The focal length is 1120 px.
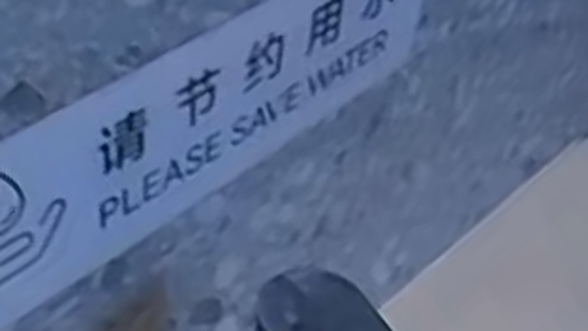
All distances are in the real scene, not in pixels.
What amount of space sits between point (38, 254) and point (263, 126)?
0.123 meters

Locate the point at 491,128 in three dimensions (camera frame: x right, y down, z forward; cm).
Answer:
(12.1, -2.3, 69.6)

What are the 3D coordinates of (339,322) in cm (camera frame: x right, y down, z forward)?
(1.7, 6.0, 42.9)

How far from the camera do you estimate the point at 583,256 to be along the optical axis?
2.449ft

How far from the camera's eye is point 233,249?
0.513 metres

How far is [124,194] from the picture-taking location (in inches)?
16.51

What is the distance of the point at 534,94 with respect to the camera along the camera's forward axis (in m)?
0.725

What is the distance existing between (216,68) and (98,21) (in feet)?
0.241

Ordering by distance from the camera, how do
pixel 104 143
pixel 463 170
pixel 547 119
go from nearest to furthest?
pixel 104 143
pixel 463 170
pixel 547 119

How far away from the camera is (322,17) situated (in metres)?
0.473

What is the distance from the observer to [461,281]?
2.519ft

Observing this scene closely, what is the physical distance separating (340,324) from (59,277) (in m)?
0.108

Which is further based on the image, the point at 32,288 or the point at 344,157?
the point at 344,157

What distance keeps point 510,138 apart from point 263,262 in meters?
0.253

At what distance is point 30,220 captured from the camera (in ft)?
1.255

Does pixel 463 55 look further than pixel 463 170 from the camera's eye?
No

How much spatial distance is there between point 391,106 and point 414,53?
2.9 cm

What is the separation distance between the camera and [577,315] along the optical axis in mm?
741

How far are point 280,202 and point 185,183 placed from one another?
0.080 meters

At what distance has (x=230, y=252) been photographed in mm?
513

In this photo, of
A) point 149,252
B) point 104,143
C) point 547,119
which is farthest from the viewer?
point 547,119

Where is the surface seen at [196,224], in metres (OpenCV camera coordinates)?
(-0.042, 0.025, 0.479)

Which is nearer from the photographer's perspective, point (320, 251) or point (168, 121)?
point (168, 121)
